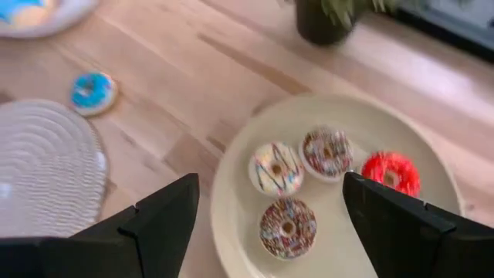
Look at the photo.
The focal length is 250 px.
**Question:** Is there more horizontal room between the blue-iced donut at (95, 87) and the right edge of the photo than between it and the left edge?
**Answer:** yes

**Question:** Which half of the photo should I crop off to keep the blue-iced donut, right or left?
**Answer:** right

